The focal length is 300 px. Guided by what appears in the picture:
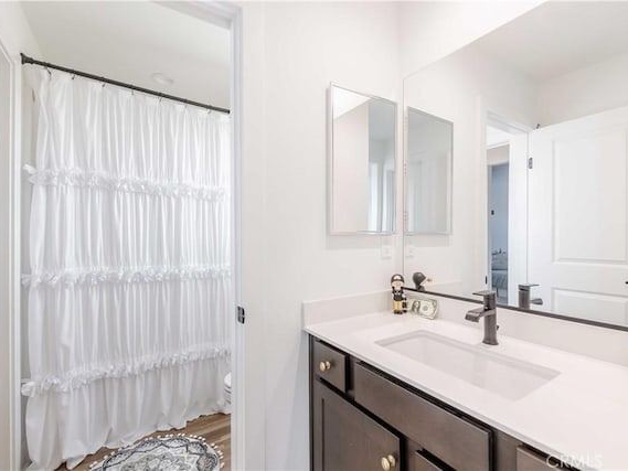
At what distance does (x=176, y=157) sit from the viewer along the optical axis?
205 cm

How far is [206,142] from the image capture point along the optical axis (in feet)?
7.16

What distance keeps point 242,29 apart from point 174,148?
44.7 inches

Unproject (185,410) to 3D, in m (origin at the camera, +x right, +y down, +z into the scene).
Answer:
(-0.87, 1.20, 2.08)

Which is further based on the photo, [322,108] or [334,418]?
[322,108]

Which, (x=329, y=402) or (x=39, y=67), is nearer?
(x=329, y=402)

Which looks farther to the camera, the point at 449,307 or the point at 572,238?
the point at 449,307

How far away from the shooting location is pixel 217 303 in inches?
87.1

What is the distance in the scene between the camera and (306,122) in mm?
1290

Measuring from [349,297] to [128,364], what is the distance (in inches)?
59.0

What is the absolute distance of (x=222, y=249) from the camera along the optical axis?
7.37ft

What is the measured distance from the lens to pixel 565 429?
0.56 m

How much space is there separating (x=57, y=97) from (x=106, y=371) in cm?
158

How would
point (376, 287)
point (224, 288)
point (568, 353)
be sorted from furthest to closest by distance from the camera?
point (224, 288), point (376, 287), point (568, 353)

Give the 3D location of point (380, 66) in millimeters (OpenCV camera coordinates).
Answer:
(332, -842, 1496)

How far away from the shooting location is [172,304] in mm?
2047

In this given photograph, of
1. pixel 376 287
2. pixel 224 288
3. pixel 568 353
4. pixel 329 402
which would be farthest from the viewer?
pixel 224 288

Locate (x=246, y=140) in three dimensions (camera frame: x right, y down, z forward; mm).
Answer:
(-256, -363, 1160)

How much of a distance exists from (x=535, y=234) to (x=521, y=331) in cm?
36

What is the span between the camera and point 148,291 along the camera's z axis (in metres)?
1.96

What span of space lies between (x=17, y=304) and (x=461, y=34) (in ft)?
7.83

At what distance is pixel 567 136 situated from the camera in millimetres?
998

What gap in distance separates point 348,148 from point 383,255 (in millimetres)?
550
